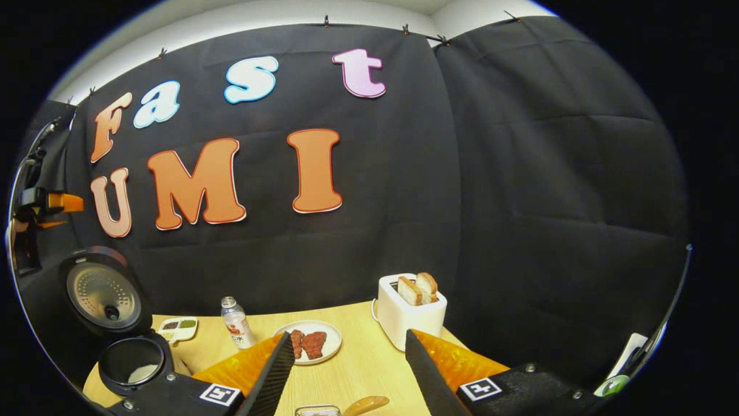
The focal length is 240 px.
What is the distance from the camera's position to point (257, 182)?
675 mm

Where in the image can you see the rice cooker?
(129, 363)

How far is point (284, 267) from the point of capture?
2.413 ft

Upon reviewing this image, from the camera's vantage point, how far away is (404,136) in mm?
809

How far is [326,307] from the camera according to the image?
795mm

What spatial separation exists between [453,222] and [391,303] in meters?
0.529

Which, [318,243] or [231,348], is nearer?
[231,348]

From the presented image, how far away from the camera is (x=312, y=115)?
0.704 m

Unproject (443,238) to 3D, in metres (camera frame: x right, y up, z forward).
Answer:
(0.307, -0.136, 0.905)

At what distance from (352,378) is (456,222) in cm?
75.3

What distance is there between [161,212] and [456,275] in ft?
3.925

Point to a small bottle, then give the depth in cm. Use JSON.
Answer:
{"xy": [235, 323], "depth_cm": 44.3}

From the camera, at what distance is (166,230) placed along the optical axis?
0.582 m

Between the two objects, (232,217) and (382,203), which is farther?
(382,203)

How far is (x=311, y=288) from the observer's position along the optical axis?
2.535 ft

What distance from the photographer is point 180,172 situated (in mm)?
577

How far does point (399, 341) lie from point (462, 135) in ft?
2.815

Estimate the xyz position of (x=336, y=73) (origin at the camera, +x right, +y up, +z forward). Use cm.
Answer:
(-10.2, 56.7, 70.6)

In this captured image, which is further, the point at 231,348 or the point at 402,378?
the point at 231,348
